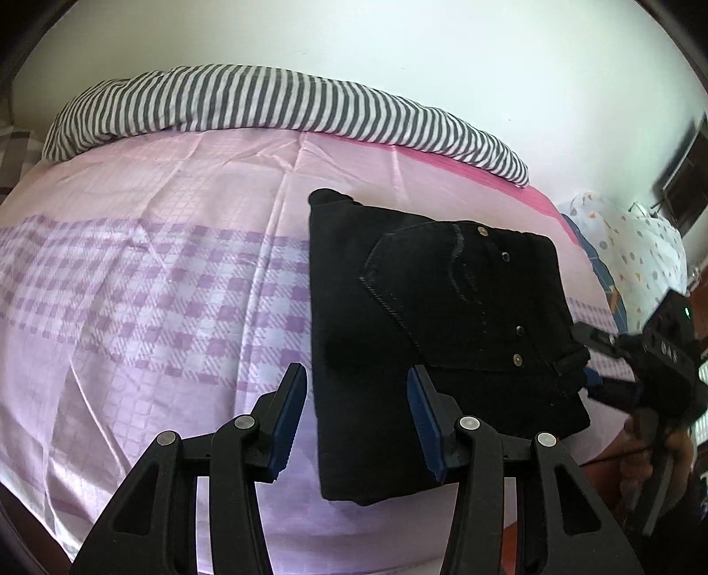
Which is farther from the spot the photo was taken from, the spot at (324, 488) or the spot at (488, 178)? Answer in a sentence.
Of the two, the spot at (324, 488) and the spot at (488, 178), the farther is the spot at (488, 178).
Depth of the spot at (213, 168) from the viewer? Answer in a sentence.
Looking through the camera, the spot at (213, 168) is about 25.8 centimeters away.
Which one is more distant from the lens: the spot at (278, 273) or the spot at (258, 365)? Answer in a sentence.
Between the spot at (258, 365) and the spot at (278, 273), the one that lies farther from the camera is the spot at (278, 273).
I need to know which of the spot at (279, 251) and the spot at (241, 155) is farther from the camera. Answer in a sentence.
Between the spot at (241, 155) and the spot at (279, 251), the one that lies farther from the camera is the spot at (241, 155).
